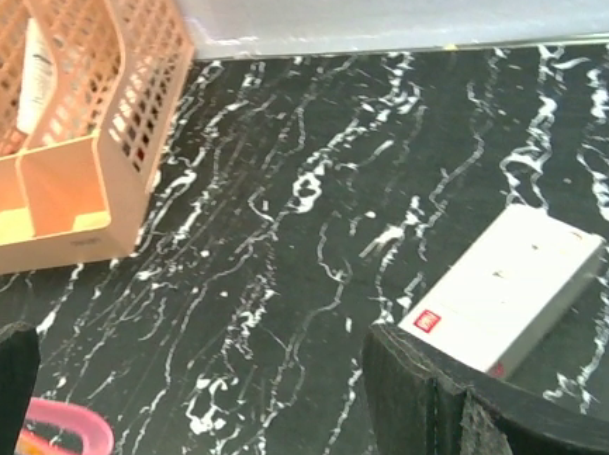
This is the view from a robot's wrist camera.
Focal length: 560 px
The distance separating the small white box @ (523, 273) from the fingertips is 0.233 m.
